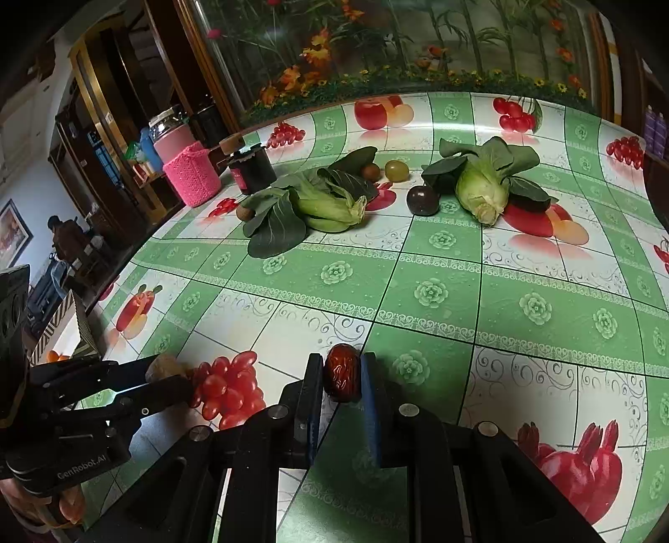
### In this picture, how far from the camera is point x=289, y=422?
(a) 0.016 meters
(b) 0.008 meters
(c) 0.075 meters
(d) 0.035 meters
(c)

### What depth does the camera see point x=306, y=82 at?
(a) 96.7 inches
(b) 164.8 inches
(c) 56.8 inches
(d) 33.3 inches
(d)

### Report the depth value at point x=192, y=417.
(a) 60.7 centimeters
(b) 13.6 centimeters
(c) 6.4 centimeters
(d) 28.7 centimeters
(b)

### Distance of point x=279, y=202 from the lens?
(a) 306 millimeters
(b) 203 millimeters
(b)

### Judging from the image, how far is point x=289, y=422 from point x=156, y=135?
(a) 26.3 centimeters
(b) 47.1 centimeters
(b)

